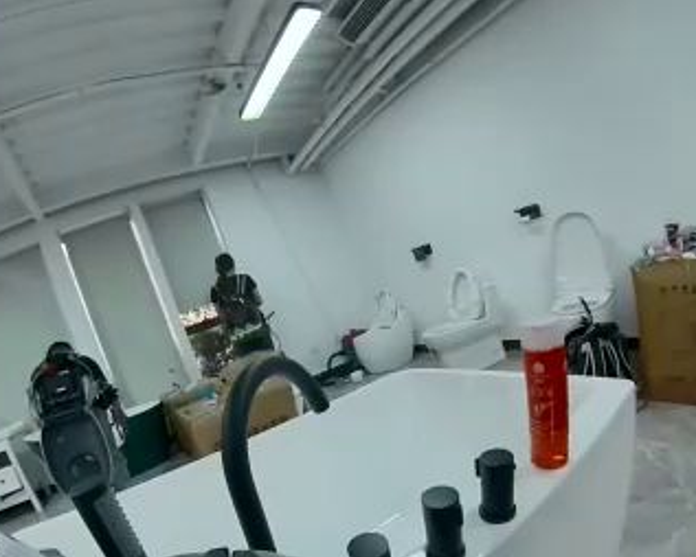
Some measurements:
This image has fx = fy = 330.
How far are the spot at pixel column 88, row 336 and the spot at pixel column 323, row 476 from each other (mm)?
Around 4085mm, point to point.
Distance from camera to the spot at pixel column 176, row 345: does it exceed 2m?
Yep
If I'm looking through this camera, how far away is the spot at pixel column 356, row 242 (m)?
5.597m.
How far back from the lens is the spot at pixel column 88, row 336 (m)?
The depth is 3.422m.
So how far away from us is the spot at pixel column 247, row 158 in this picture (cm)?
Roughly 494.7cm.
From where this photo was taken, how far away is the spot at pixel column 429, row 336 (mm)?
Somewhere near 3414mm.
